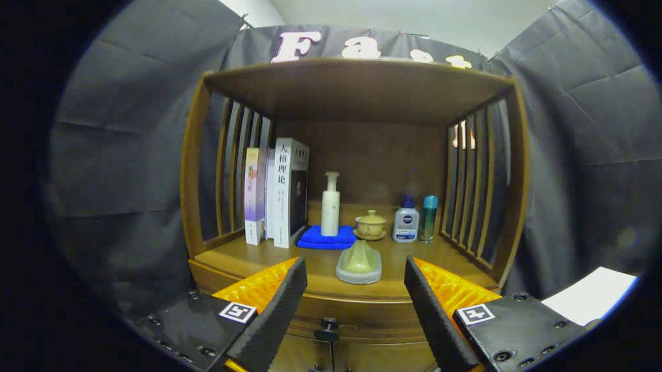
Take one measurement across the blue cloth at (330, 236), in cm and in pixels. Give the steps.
True span ~ 12.0 cm
Edge pixels: (301, 236), (355, 237)
Apparent span = sqrt((355 - 301)**2 + (237 - 236)**2) = 54 px
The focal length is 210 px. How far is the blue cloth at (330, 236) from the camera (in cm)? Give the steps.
Distance from the camera = focal length * true span / apparent span = 210 * 12.0 / 54 = 46.7 cm
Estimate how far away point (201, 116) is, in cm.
28.2
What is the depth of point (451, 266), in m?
0.358
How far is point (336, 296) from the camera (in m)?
0.254
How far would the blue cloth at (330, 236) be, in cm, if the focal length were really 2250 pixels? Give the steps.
Distance from the camera = focal length * true span / apparent span = 2250 * 12.0 / 54 = 500.0 cm
